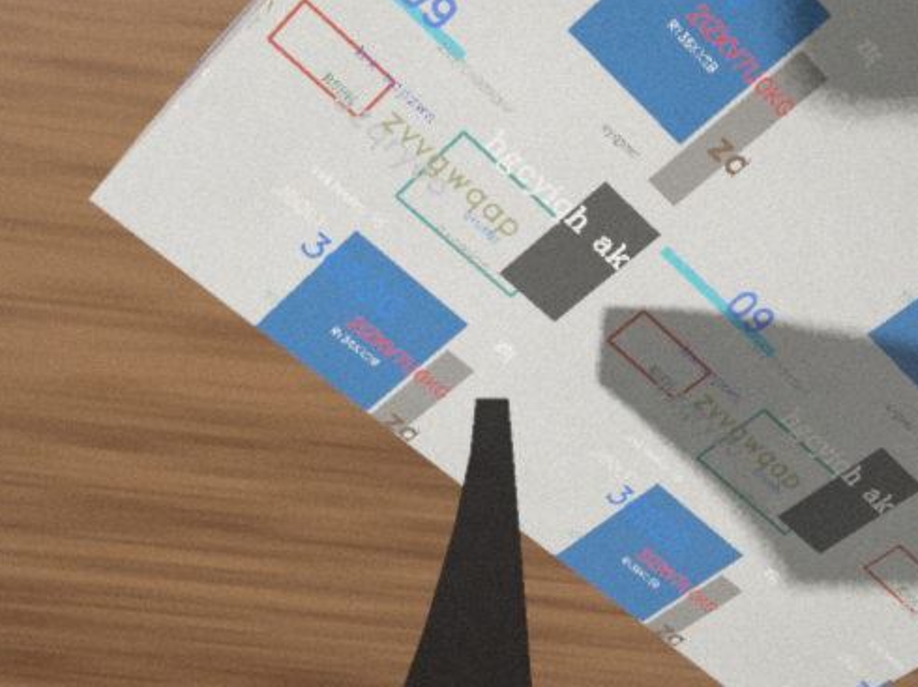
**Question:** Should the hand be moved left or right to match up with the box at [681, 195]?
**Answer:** left

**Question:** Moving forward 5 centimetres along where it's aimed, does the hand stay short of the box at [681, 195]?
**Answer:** no

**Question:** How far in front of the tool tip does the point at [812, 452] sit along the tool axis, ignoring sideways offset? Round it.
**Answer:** ~0.02 metres

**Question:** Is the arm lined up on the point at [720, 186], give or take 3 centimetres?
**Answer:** yes

